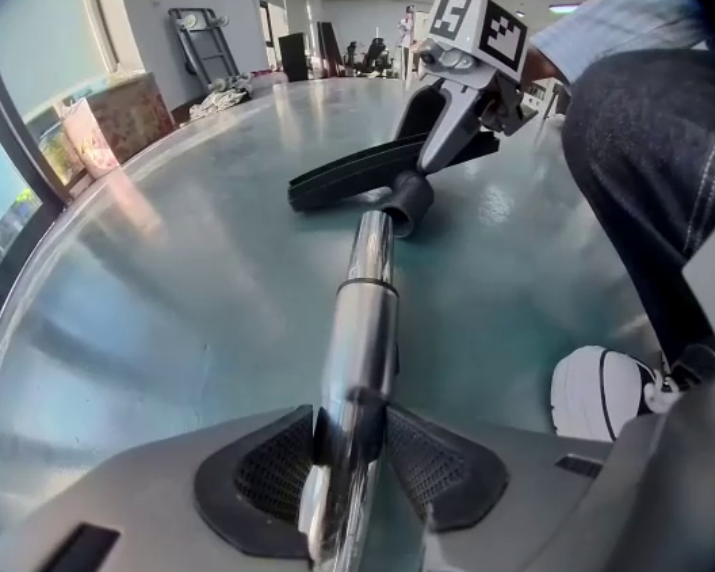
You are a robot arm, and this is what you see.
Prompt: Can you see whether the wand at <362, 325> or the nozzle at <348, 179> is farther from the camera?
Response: the nozzle

